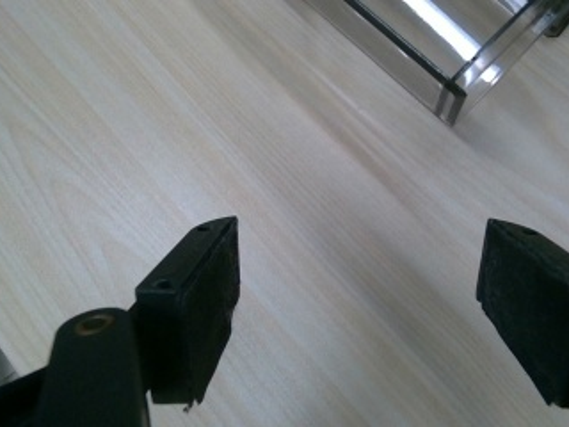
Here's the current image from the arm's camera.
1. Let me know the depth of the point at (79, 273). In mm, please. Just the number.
190
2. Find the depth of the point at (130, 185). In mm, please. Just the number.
191
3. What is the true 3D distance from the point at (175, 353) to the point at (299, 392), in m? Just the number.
0.108
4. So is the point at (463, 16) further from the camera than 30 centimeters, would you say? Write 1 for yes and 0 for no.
0
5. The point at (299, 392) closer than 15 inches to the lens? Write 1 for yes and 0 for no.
1
